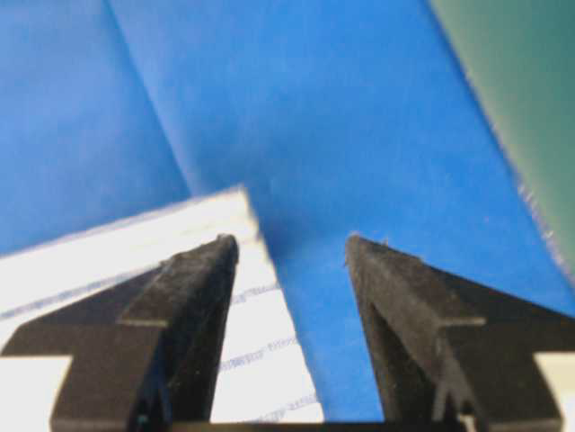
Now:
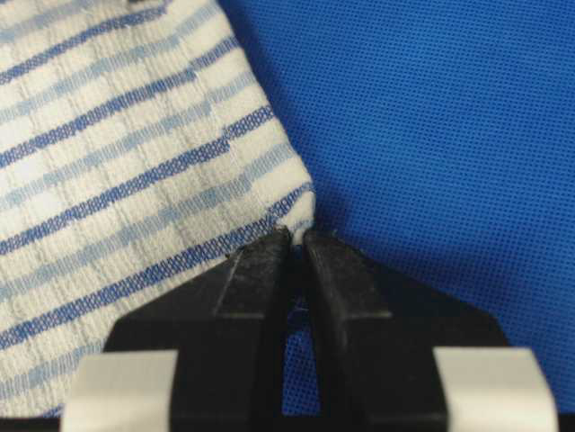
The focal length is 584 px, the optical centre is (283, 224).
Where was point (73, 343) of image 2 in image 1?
out of view
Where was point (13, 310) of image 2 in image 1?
out of view
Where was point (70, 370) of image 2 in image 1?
out of view
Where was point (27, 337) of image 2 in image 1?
out of view
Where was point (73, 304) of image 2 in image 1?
out of view
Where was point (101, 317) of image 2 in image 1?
out of view
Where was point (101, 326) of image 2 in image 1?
out of view
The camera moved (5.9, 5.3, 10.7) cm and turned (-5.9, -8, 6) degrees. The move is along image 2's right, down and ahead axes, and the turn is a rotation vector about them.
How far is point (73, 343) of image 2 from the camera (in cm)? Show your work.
Match in image 1: out of view, so can't triangulate
Depth ≈ 16.3 cm
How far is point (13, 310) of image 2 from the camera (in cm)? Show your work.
Match in image 1: out of view, so can't triangulate
Depth ≈ 16.5 cm
